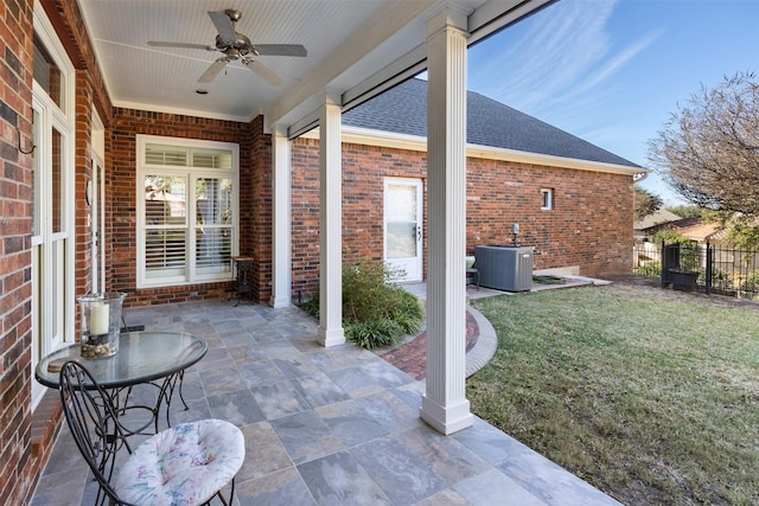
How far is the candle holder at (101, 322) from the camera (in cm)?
187.4
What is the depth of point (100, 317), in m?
1.86
